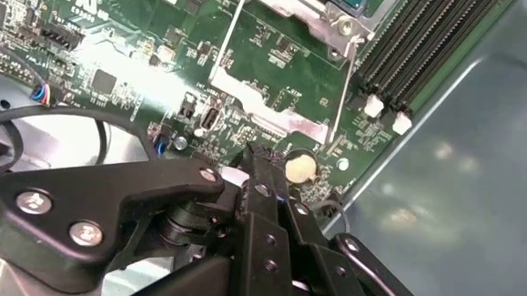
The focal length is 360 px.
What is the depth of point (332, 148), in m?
0.221
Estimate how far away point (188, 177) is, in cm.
10.6
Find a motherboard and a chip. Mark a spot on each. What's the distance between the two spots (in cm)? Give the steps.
Motherboard: pixel (313, 65), depth ≈ 19.2 cm
Chip: pixel (103, 83), depth ≈ 19.4 cm
Offset across the image ≈ 11.3 cm
Depth offset = 19.4 − 19.2 = 0.2 cm
Total distance = √(offset across the image² + depth offset²) = √(11.3² + 0.2²) = 11.3 cm
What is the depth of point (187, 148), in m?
0.217
